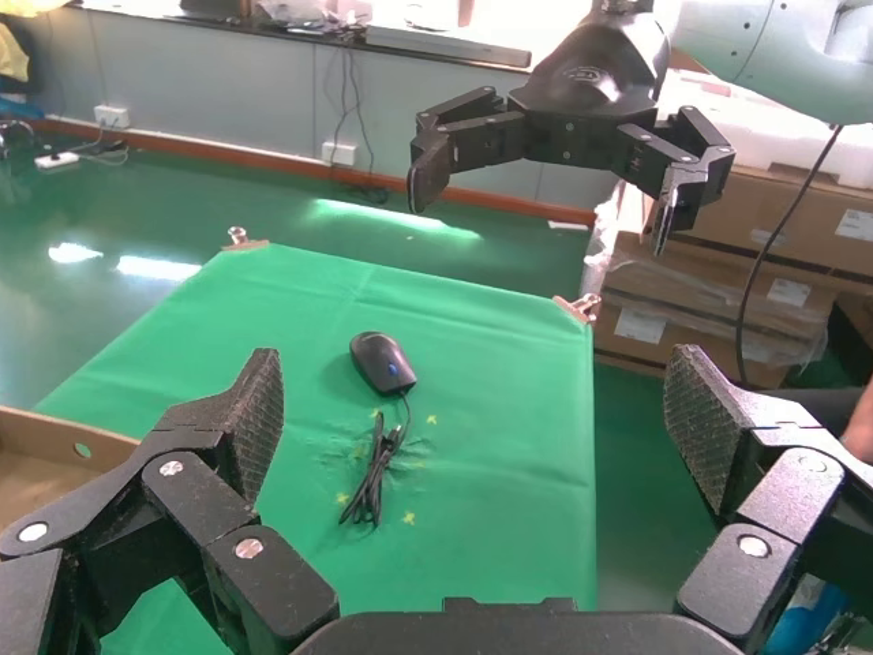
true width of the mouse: 5.9 centimeters
